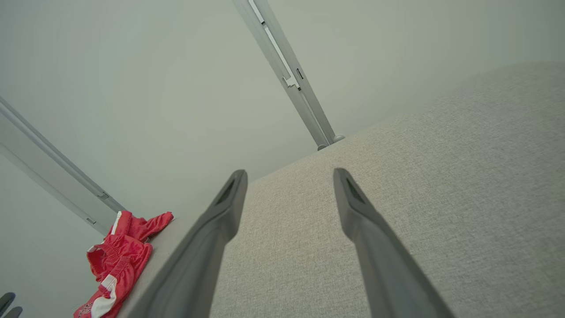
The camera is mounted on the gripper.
the spot at (457, 65) depth (from camera): 60.7 centimeters
the spot at (133, 74) to the spot at (84, 300) straight line: 85.2 centimeters
the spot at (133, 74)/the spot at (487, 38) farther from lens: The spot at (133, 74)
direct distance the spot at (139, 160)–the spot at (457, 65): 115.8 centimeters
the spot at (139, 160) distance from viewpoint: 88.2 centimeters
depth order the spot at (84, 300) vs the spot at (378, 295) - farther: The spot at (84, 300)
the spot at (115, 145) camera depth: 85.5 centimeters
the spot at (378, 295) distance from the spot at (487, 38): 82.0 centimeters
